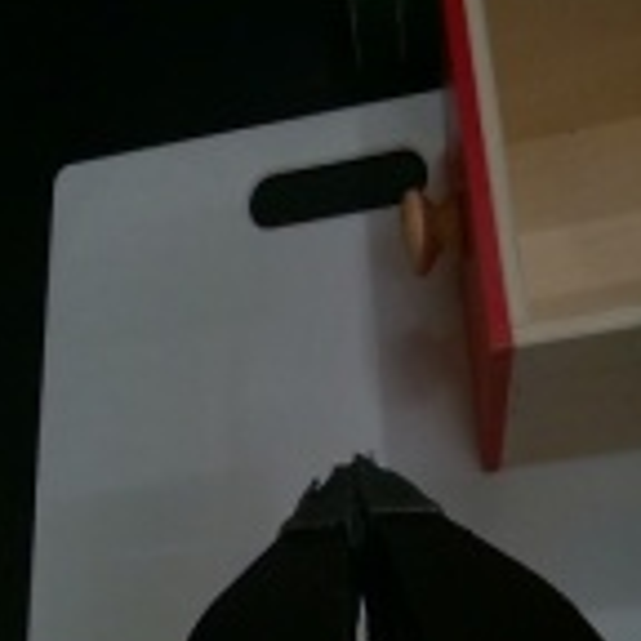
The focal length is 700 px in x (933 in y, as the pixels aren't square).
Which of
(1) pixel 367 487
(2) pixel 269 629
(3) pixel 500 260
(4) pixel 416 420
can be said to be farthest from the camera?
(4) pixel 416 420

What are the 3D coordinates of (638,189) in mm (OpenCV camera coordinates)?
(135, -41, 300)

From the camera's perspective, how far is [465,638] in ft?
0.259

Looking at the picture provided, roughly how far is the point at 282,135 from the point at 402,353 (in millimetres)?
107

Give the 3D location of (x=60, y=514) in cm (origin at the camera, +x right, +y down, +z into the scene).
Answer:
(-11.4, 6.4, 30.2)

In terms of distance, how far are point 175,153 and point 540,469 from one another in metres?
0.210

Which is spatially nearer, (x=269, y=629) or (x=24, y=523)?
(x=269, y=629)

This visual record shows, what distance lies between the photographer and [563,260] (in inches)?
11.63

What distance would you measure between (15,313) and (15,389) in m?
0.031

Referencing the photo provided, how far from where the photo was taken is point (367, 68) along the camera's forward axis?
356mm

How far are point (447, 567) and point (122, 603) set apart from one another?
223 millimetres

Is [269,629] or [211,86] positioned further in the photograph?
[211,86]

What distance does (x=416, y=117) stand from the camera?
1.117ft

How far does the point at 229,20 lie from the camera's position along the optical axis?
15.18 inches

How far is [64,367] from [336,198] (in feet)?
0.459

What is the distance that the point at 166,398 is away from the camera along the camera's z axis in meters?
0.313

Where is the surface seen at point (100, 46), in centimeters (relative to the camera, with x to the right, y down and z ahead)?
(-12.1, -11.2, 39.5)

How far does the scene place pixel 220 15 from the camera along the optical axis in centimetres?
38.8

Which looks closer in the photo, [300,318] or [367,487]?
[367,487]

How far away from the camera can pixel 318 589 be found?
0.091m

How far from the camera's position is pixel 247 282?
1.069ft

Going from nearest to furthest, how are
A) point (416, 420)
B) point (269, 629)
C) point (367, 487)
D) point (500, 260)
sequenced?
point (269, 629) < point (367, 487) < point (500, 260) < point (416, 420)

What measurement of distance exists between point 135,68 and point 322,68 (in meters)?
0.103
